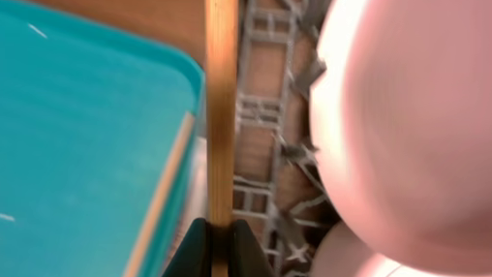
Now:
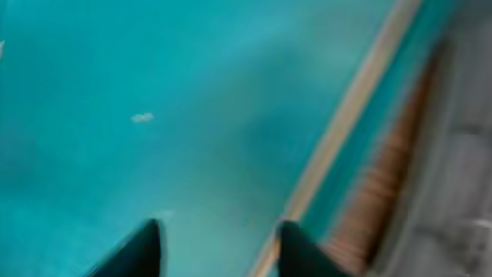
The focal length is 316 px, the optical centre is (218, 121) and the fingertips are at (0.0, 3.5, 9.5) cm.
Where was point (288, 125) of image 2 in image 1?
[119, 216]
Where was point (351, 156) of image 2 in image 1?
[165, 224]
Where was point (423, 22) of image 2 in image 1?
[195, 137]
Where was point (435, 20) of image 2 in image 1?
[200, 133]
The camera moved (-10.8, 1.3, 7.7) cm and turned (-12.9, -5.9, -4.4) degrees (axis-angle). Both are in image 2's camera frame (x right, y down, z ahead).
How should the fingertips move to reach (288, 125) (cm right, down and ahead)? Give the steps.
Match in image 1: (119, 216)
Lens distortion: small
With the camera's turn undone = (119, 216) rotated by (12.9, 5.9, 4.4) degrees = (153, 135)
Disparity in x = 153 - 288 = -135 px
Pixels from centre = 153 - 218 = -65 px
Depth = (focal length * move right - pixels from centre * move ahead) / disparity = (316 * (-10.8) - (-65) * 7.7) / (-135) = (-3412.8 - (-500.5)) / (-135) = -2912.3 / (-135) = 21.6 cm
Right of the camera = (x - centre x) * depth / focal length = (288 - 218) * 21.6 / 316 = 4.8 cm
Down from the camera = (y - centre y) * depth / focal length = (125 - 121) * 21.6 / 316 = 0.3 cm
From the fingertips = (right, down, depth) - fingertips = (4.8, 0.3, 21.6) - (0.0, 3.5, 9.5) = (4.8, -3.2, 12.1) cm
Between the fingers? no
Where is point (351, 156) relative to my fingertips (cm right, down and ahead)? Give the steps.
Match in image 1: (165, 224)
Lens distortion: small
With the camera's turn undone = (165, 224) rotated by (12.9, 5.9, 4.4) degrees = (195, 146)
Disparity in x = 195 - 351 = -156 px
Pixels from centre = 195 - 218 = -23 px
Depth = (focal length * move right - pixels from centre * move ahead) / disparity = (316 * (-10.8) - (-23) * 7.7) / (-156) = (-3412.8 - (-177.1)) / (-156) = -3235.7 / (-156) = 20.7 cm
Right of the camera = (x - centre x) * depth / focal length = (351 - 218) * 20.7 / 316 = 8.7 cm
Down from the camera = (y - centre y) * depth / focal length = (156 - 121) * 20.7 / 316 = 2.3 cm
From the fingertips = (right, down, depth) - fingertips = (8.7, 2.3, 20.7) - (0.0, 3.5, 9.5) = (8.7, -1.2, 11.2) cm
Between the fingers? no
